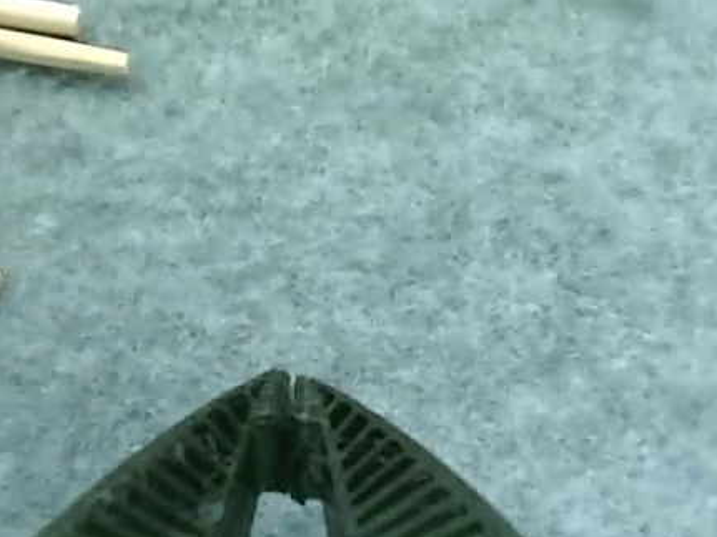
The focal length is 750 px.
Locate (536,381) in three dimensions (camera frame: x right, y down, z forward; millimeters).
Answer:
(34, 22, 145)

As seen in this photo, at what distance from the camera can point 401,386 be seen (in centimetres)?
14.3

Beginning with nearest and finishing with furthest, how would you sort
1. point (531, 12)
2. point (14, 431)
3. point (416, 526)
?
point (416, 526)
point (14, 431)
point (531, 12)

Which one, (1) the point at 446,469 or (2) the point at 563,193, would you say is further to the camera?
(2) the point at 563,193

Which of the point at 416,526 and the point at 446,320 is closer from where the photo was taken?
the point at 416,526

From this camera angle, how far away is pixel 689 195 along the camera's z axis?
0.507ft

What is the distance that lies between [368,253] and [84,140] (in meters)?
0.06

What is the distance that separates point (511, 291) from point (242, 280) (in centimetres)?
5.3

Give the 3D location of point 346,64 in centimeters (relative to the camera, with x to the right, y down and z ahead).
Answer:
(-0.2, -4.2, 15.3)

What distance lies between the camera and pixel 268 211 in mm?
146

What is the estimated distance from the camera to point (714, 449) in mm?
145

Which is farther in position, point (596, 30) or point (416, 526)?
point (596, 30)

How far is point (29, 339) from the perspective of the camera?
137 millimetres

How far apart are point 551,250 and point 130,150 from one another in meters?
0.09

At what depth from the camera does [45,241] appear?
14.1cm

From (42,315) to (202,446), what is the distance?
5.2 cm

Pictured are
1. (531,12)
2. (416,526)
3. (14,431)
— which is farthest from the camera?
(531,12)

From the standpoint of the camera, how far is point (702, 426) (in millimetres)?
146

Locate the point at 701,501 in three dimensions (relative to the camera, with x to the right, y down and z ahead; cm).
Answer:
(6.4, 4.3, 14.3)

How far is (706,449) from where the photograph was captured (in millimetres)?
145

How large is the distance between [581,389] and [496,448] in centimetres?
2.0

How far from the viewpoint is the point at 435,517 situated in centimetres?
9.3
